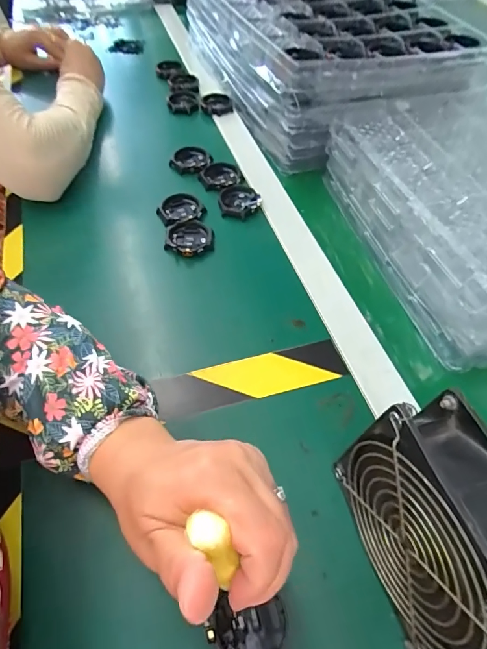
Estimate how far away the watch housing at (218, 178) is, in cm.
49.5
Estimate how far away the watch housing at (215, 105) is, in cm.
61.2
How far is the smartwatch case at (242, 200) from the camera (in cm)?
47.1
